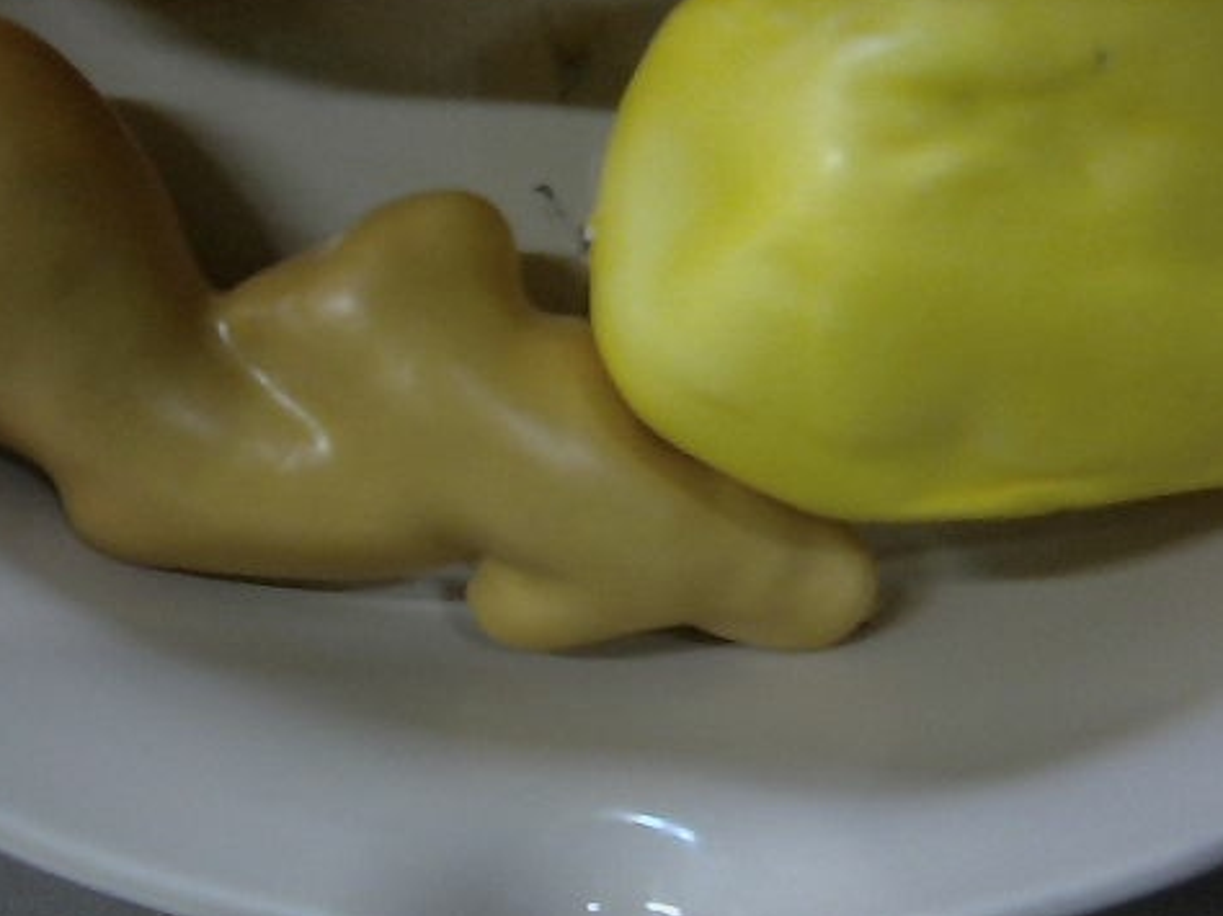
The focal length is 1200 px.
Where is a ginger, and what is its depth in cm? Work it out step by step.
Position in the image: (367, 411)
Endpoints: (261, 576), (401, 202)
Apparent size = √((401 − 261)² + (576 − 202)²) = 399 px
True size ≈ 4.6 cm
Distance = focal length × true size / apparent size = 1200 × 4.6 / 399 = 13.8 cm
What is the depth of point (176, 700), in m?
0.128
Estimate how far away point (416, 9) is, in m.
0.159
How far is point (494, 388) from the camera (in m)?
0.132
